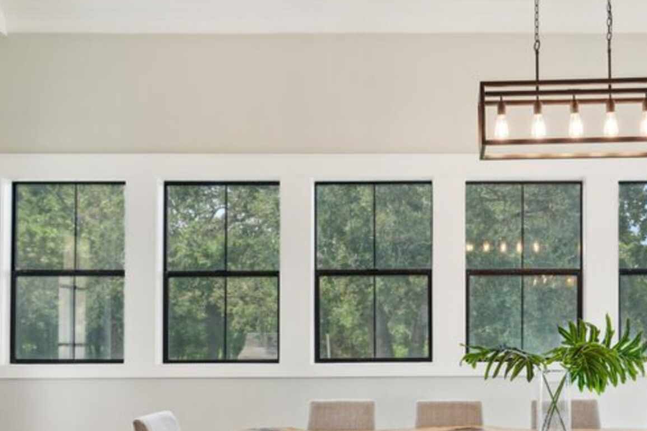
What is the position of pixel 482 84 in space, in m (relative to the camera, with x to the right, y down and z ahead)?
(0.63, -0.50, 2.99)

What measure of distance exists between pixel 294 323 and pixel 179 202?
1.11 meters

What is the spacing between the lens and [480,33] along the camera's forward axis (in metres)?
5.01

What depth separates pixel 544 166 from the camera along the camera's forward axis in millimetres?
4814

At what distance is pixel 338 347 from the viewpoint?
494 centimetres

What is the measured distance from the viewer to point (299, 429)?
398 centimetres

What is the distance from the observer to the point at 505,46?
498 centimetres

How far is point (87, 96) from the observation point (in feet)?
17.6

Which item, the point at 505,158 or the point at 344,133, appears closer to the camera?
the point at 505,158

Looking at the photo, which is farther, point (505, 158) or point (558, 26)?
point (558, 26)

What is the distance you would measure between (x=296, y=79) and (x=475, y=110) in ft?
3.86

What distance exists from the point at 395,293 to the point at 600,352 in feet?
7.04

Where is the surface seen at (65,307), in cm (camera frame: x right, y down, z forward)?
(-164, 63, 524)

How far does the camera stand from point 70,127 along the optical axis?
535 cm

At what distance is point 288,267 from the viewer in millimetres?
4971

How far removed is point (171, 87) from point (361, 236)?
1566 mm

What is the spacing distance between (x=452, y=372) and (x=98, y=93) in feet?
9.60

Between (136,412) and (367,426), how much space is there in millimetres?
1785

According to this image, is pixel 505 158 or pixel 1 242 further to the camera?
pixel 1 242

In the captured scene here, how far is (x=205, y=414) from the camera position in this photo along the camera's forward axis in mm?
4933

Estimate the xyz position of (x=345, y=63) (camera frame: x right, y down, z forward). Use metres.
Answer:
(0.18, -0.97, 5.15)
